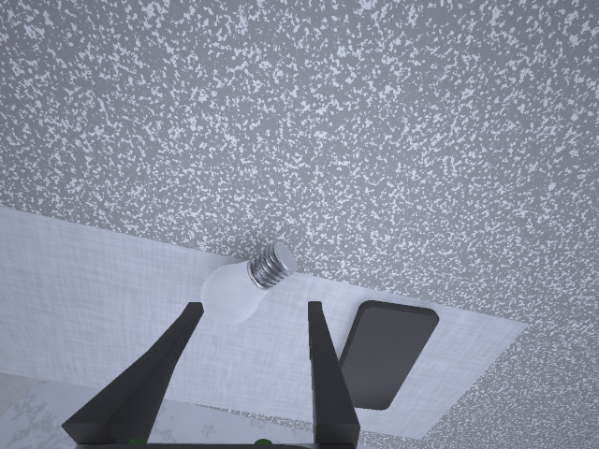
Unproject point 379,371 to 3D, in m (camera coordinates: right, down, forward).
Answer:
(0.083, 0.152, 0.218)

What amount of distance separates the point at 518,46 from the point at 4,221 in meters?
0.372

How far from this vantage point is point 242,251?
6.84 inches

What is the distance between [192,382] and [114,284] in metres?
0.144

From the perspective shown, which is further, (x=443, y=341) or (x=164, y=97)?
(x=443, y=341)

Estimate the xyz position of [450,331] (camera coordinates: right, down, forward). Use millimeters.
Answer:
(148, 105, 205)

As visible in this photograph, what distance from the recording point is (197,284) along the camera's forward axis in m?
0.187

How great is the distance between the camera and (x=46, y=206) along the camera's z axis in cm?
16.0

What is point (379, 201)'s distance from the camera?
156mm

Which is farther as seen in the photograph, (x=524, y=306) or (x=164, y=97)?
(x=524, y=306)

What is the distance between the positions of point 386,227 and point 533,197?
0.349 feet

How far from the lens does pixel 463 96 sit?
129mm

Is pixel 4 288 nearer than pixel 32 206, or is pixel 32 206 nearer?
pixel 32 206

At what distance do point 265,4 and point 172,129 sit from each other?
0.294ft

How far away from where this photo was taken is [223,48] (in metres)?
0.121

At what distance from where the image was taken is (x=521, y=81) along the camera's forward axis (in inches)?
4.96

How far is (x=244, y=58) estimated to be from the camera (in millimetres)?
123
